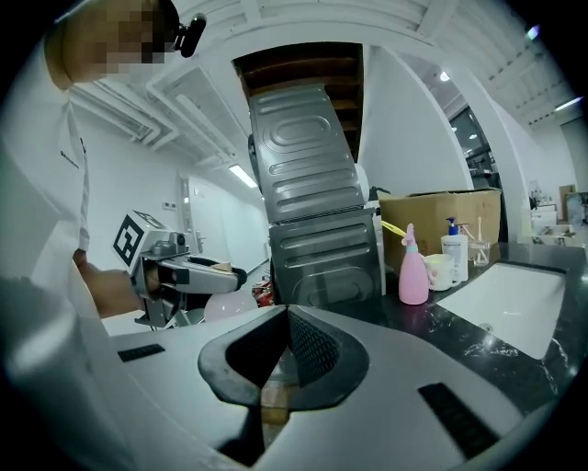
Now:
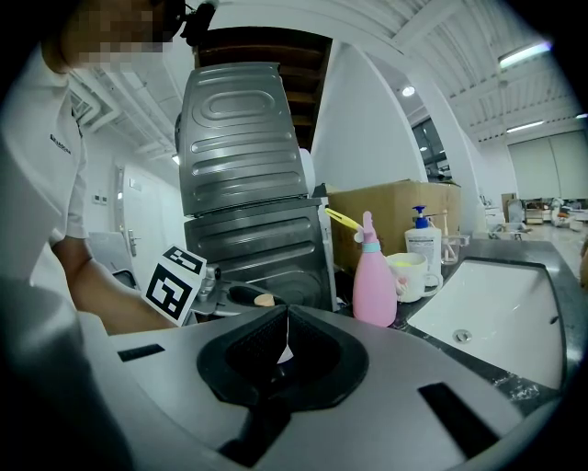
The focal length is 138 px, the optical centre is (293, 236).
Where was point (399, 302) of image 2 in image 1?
[431, 290]
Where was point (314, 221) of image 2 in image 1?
[369, 226]
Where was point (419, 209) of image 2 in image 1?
[451, 220]
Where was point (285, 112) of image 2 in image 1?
[339, 133]
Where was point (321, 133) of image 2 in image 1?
[366, 137]
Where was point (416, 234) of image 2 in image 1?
[449, 239]
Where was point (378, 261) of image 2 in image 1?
[416, 259]
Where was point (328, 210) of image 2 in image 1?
[382, 222]
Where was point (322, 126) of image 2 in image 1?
[367, 129]
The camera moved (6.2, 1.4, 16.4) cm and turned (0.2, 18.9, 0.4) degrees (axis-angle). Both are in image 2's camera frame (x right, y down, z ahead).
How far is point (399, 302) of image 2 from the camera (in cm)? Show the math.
In image 1: (431, 290)
Lens distortion: too large to triangulate
Depth by eye ≈ 24.8 cm
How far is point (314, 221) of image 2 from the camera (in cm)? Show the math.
In image 1: (369, 226)
Lens distortion: small
Corrected for the turn = (369, 226) rotated by (-0.2, -18.9, -0.4) degrees = (317, 227)
Shift in y = 227 - 221 = 6 px, too small to triangulate
Depth by eye ≈ 54.2 cm
